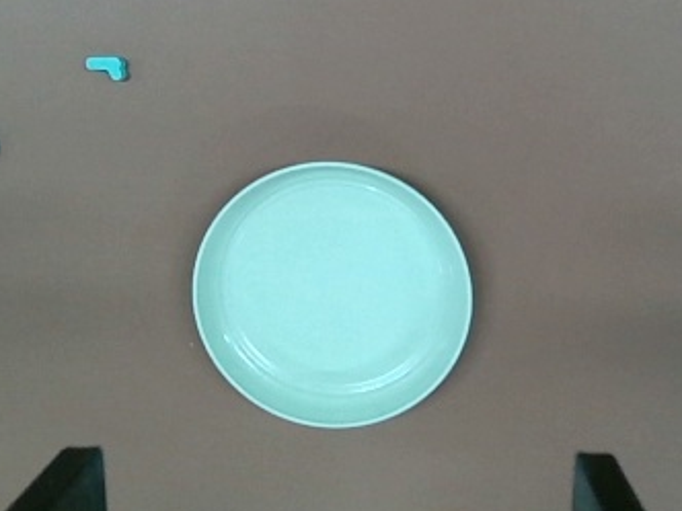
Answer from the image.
More than 4 inches wide: is that true of the blue plate seen at (333, 282)? Answer in JSON. Answer: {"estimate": true}
How far away does the blue plate seen at (333, 282) sit from the point where this was shot, in inches? No need to be exact. Answer in JSON. Answer: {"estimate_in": 23}
